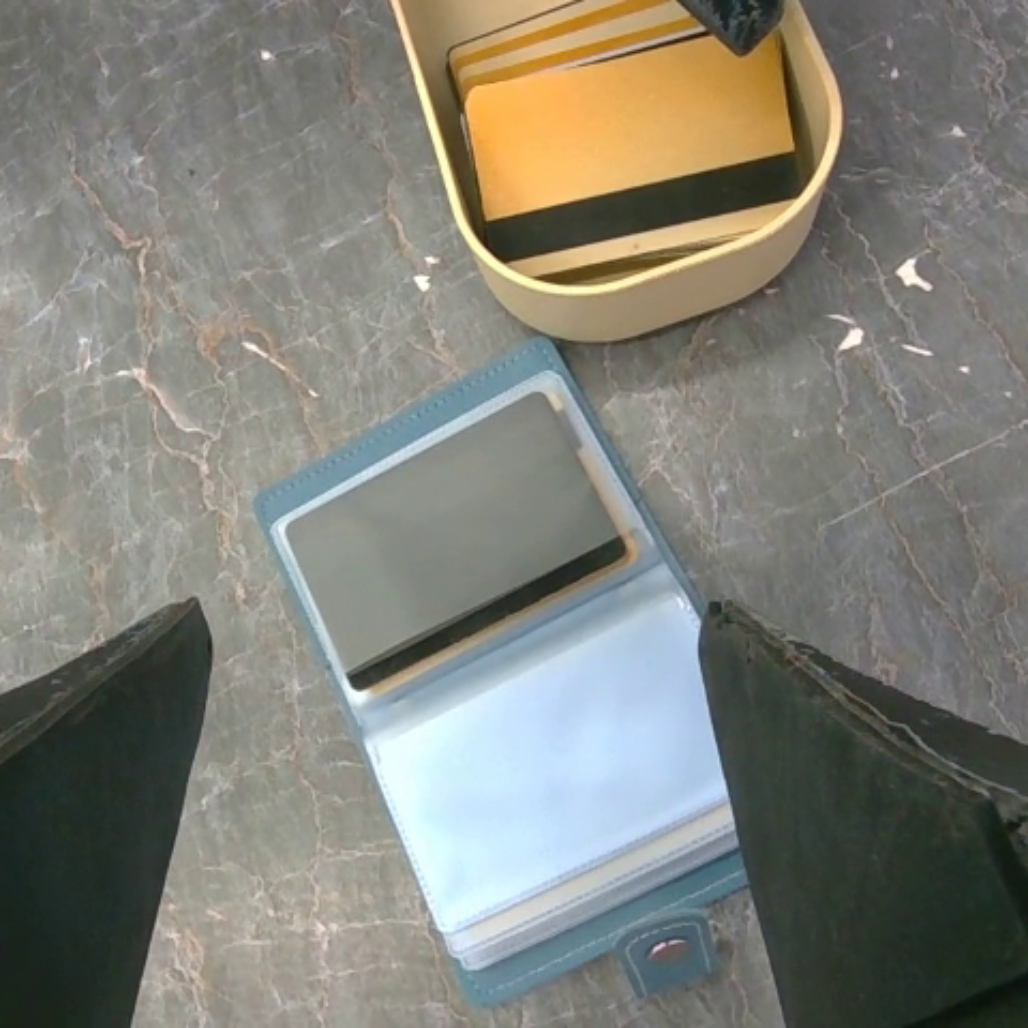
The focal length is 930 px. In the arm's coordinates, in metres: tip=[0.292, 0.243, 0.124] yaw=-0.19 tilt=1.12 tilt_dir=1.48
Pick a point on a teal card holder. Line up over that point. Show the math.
Teal card holder: at (566, 759)
Going straight down, the gripper lands at: (529, 664)
Gap right in the picture ≈ 0.010 m
Gap up in the picture ≈ -0.025 m
Picture right, in the arm's axes = (cos(yaw), sin(yaw)) = (cos(-0.19), sin(-0.19)) = (0.982, -0.189)
Picture up, in the arm's axes = (-sin(yaw), cos(yaw)) = (0.189, 0.982)
Move = gap right × picture right + gap up × picture up = 0.010 × (0.982, -0.189) + (-0.025) × (0.189, 0.982) = (0.005, -0.026) m
Goal = tip + move = (0.292, 0.243) + (0.005, -0.026) = (0.297, 0.217) m
Distance to move = √(0.005² + (-0.026)²) = 0.026 m
Lined up to begin with (within 0.02 m)? 0.026 ≥ 0.02, so no
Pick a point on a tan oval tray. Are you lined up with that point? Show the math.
Tan oval tray: at (641, 307)
Going straight down, the gripper lands at: (529, 664)
Gap right in the picture ≈ 0.033 m
Gap up in the picture ≈ 0.096 m
Picture right, in the arm's axes = (cos(yaw), sin(yaw)) = (cos(-0.19), sin(-0.19)) = (0.982, -0.189)
Picture up, in the arm's axes = (-sin(yaw), cos(yaw)) = (0.189, 0.982)
Move = gap right × picture right + gap up × picture up = 0.033 × (0.982, -0.189) + 0.096 × (0.189, 0.982) = (0.051, 0.088) m
Goal = tip + move = (0.292, 0.243) + (0.051, 0.088) = (0.343, 0.331) m
Distance to move = √(0.051² + 0.088²) = 0.102 m
Lined up (within 0.02 m)? 0.102 ≥ 0.02, so no
